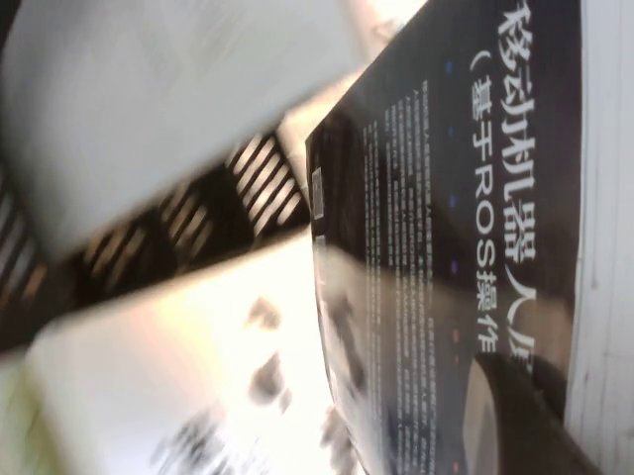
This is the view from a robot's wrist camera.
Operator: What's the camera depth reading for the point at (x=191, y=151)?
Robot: around 273 millimeters
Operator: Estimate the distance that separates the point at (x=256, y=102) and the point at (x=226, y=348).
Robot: around 159 millimeters
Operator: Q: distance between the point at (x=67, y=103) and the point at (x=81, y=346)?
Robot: around 116 millimeters
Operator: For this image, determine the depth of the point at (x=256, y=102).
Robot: around 260 millimeters
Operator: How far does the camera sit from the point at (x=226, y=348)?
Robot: around 356 millimeters
